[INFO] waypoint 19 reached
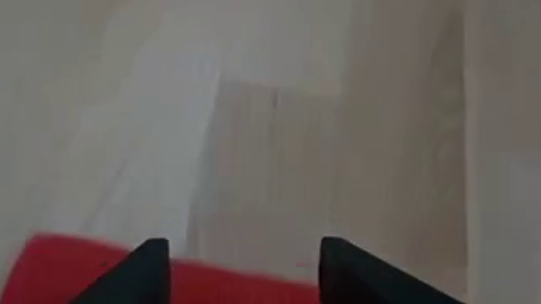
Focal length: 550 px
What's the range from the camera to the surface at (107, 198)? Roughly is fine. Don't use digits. sixteen centimetres
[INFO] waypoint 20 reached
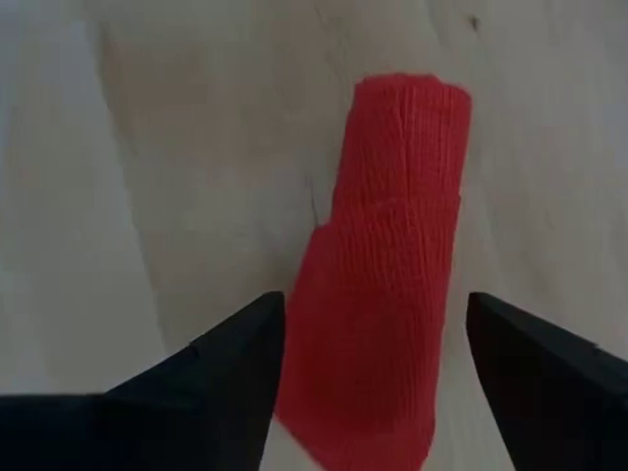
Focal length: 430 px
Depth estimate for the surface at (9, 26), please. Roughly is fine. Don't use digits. seventeen centimetres
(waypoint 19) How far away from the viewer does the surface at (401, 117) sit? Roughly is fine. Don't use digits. nineteen centimetres
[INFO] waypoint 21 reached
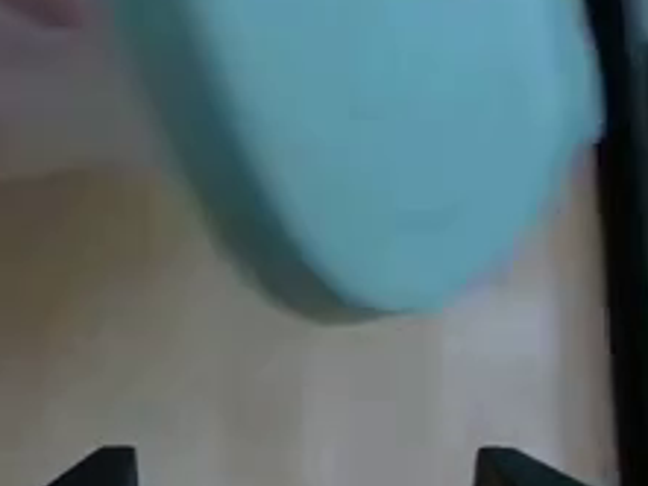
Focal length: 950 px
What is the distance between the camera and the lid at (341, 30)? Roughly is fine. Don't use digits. eleven centimetres
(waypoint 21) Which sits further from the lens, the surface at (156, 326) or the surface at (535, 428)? the surface at (535, 428)
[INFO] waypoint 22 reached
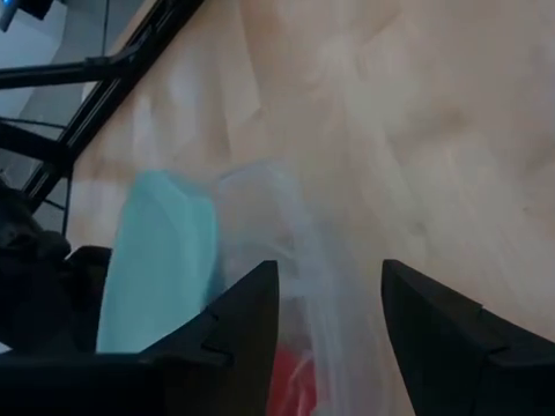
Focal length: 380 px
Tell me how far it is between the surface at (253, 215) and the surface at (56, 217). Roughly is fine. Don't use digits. forty-nine centimetres
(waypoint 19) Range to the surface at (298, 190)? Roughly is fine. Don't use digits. eighteen centimetres
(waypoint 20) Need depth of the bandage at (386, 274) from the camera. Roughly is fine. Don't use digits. eleven centimetres
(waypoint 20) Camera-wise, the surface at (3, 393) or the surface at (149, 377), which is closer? the surface at (149, 377)
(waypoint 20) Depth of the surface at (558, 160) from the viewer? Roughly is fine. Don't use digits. sixteen centimetres
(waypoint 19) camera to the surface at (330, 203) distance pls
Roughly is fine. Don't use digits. eighteen centimetres
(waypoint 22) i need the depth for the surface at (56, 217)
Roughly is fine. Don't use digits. sixty-three centimetres
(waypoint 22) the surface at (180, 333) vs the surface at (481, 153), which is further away the surface at (481, 153)
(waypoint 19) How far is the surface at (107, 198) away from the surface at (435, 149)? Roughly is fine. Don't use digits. eleven centimetres
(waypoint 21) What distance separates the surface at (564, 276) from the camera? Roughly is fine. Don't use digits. thirty-five centimetres
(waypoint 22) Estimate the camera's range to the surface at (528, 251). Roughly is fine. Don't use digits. fifteen centimetres
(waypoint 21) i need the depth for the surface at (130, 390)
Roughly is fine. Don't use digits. seventeen centimetres
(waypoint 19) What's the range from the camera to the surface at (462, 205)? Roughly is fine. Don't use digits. eighteen centimetres
